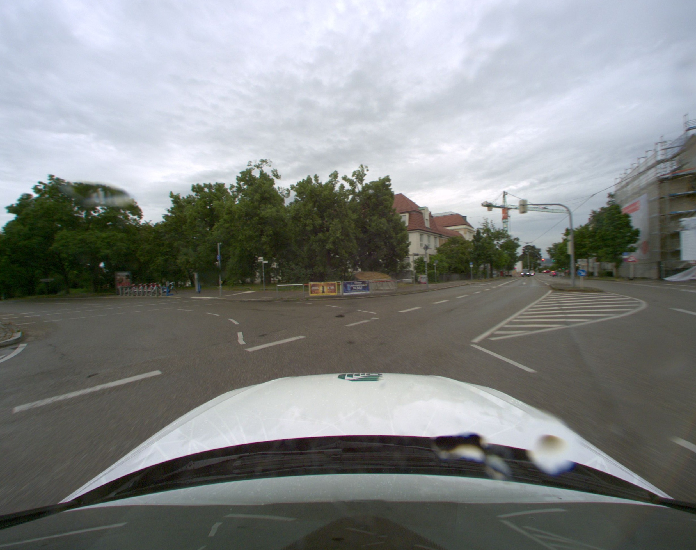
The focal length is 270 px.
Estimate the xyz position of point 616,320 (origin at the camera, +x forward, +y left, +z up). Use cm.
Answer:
(707, -720, -120)

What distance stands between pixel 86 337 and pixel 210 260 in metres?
25.9

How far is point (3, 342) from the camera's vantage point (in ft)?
22.9

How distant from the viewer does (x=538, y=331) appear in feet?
20.2

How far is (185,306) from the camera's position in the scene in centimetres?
1537

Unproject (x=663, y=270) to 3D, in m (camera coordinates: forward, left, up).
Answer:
(27.44, -33.18, 0.49)

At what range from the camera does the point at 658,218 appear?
2981cm

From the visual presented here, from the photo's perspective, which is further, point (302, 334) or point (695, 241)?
point (695, 241)

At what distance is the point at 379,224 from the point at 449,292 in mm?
12891

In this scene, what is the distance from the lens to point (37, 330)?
9230 millimetres

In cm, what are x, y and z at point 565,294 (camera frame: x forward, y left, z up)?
(1360, -1114, -100)

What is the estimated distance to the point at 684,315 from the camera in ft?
24.8

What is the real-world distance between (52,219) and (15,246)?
13.0 feet

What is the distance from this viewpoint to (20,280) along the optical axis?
55.0 metres

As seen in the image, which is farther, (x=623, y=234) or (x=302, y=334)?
(x=623, y=234)

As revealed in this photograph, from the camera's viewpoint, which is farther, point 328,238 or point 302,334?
point 328,238

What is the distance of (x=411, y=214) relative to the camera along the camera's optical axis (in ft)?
159

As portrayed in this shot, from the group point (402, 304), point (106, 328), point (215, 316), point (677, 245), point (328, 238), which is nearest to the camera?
point (106, 328)

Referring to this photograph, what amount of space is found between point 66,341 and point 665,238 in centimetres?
5149

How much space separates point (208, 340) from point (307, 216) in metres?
17.8

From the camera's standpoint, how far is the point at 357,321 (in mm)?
8389

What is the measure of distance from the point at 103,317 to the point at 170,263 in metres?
27.8

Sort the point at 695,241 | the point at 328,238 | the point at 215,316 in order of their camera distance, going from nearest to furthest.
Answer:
the point at 215,316 → the point at 328,238 → the point at 695,241
